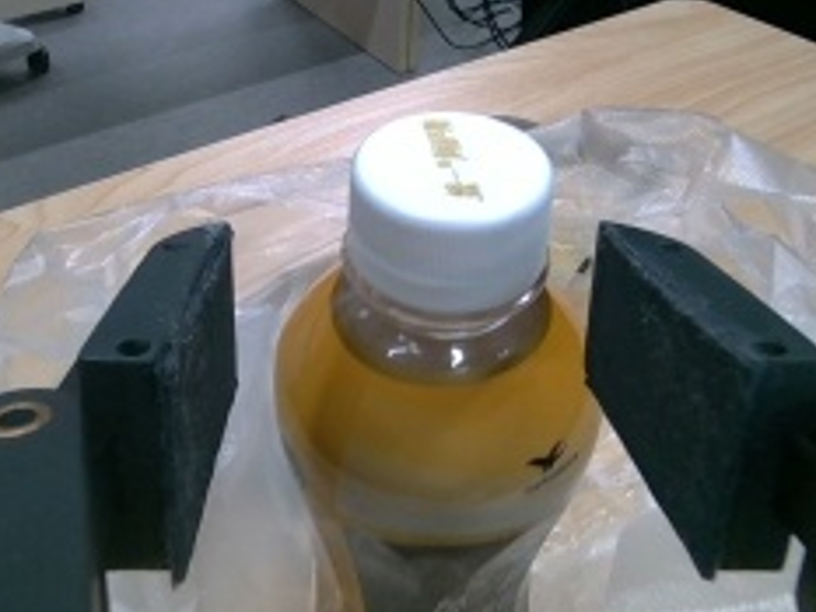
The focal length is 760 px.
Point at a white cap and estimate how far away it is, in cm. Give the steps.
Pixel: (450, 194)
Edges: (353, 206), (548, 220)
Apparent size = √((548 − 353)² + (220 − 206)²) = 196 px
Actual size ≈ 2.7 cm
Distance from the camera = focal length × actual size ÷ apparent size = 760 × 2.7 ÷ 196 = 10.5 cm
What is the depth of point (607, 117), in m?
0.26
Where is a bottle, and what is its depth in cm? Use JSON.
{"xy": [439, 417], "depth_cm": 11.5}
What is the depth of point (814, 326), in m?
0.25
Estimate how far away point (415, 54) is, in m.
1.70
